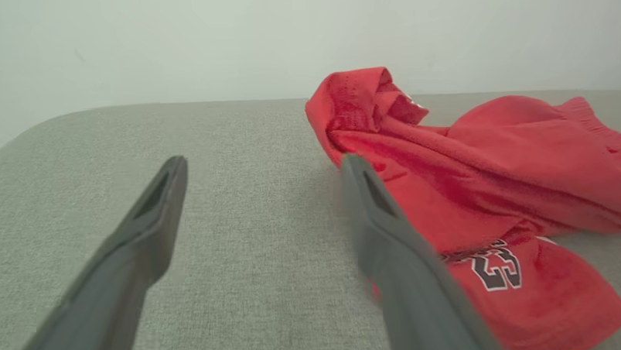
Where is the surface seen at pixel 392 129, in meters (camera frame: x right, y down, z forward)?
(0.048, -0.028, 0.233)

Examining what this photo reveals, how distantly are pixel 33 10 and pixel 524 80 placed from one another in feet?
2.74

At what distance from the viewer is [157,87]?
2.019ft

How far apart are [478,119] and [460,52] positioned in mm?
403

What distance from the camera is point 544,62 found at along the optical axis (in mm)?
679

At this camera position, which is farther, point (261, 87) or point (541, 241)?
point (261, 87)

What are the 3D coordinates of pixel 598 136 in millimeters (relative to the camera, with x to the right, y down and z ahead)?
(181, -25, 256)

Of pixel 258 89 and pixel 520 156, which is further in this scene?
pixel 258 89

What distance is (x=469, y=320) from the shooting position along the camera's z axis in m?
0.07

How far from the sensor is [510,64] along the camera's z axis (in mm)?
674

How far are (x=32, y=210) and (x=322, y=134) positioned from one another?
0.26 m

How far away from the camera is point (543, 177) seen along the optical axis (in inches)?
8.94

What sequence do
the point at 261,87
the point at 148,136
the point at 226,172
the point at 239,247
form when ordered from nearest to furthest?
the point at 239,247 → the point at 226,172 → the point at 148,136 → the point at 261,87

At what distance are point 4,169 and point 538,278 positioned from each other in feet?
1.53

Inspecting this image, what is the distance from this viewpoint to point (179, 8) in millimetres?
557

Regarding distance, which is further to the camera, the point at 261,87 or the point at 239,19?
the point at 261,87

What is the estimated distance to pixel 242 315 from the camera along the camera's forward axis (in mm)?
219

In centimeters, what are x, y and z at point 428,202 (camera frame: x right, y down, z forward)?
(6.6, 1.5, 22.5)

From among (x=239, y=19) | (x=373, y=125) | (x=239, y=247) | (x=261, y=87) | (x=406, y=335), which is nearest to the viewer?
(x=406, y=335)

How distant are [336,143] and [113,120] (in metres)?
0.33

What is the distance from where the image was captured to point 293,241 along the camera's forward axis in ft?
0.86

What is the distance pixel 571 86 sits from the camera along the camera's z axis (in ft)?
2.31

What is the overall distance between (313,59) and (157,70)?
0.873 feet
